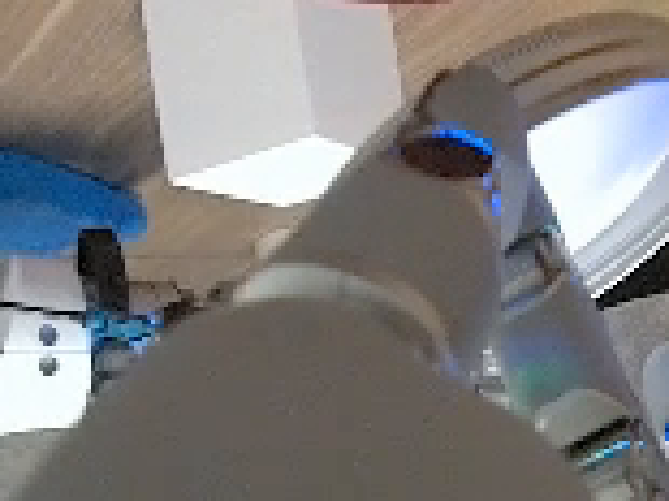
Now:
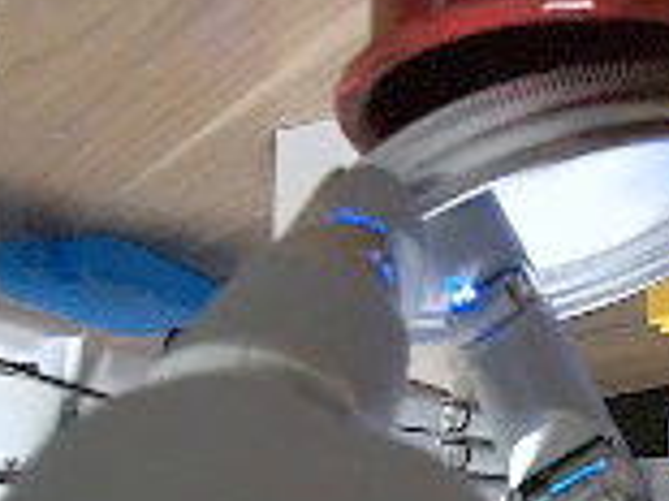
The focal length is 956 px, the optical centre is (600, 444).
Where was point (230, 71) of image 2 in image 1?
out of view
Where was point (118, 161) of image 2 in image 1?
out of view
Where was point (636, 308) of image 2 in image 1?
hidden
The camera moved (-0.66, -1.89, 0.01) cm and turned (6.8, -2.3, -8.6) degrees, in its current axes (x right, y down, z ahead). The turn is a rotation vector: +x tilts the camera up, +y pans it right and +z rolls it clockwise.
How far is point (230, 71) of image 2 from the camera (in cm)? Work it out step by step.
Match in image 1: out of view, so can't triangulate
Depth ≈ 32.5 cm
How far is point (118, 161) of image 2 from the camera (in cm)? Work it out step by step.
Match in image 1: out of view, so can't triangulate
Depth ≈ 40.6 cm
